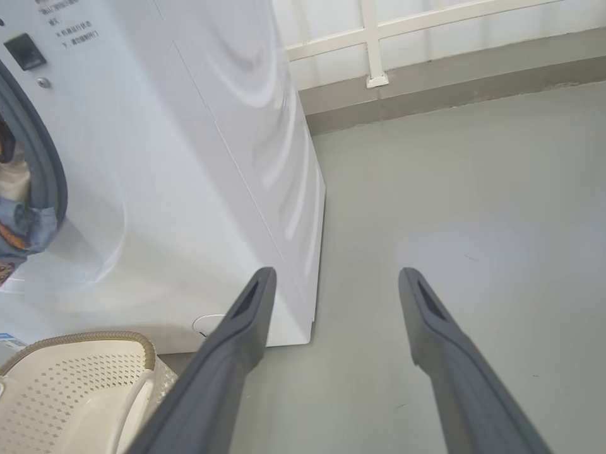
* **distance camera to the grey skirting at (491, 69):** 82.5 cm
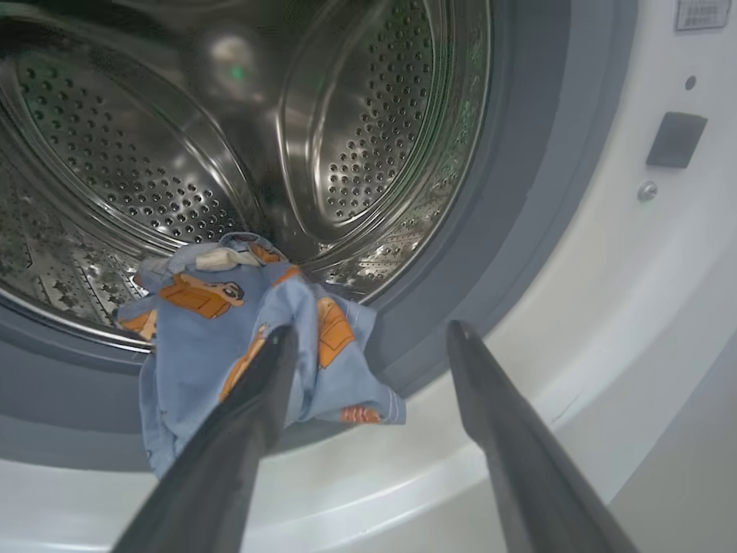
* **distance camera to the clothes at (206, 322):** 21.9 cm
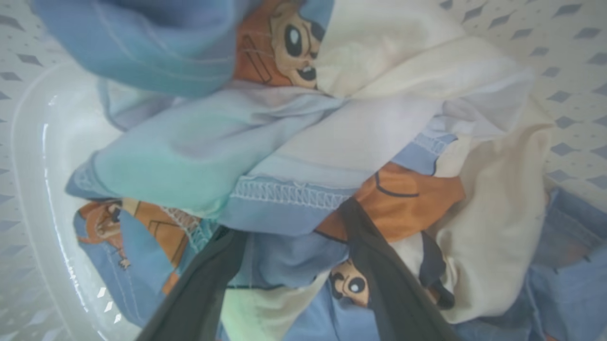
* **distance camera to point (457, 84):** 7.6 cm
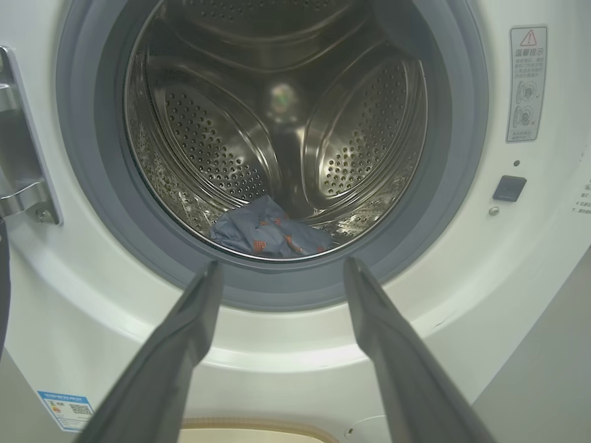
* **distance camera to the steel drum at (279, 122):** 54.5 cm
